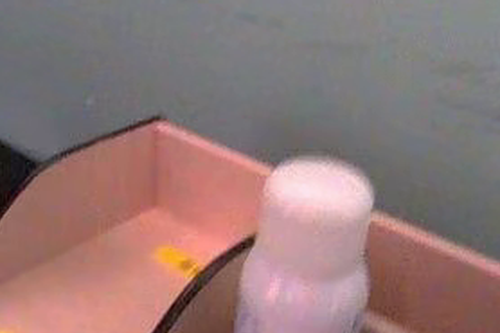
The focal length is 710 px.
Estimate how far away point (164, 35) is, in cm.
49.1
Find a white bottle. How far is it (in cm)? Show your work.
Location: (303, 294)
Edges: (240, 290), (359, 316)
Apparent size = sqrt((359 - 240)**2 + (316 - 290)**2) = 122 px
True size ~ 4.0 cm
Distance = focal length * true size / apparent size = 710 * 4.0 / 122 = 23.3 cm
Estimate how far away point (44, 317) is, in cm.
32.9
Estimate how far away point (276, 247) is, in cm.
22.7
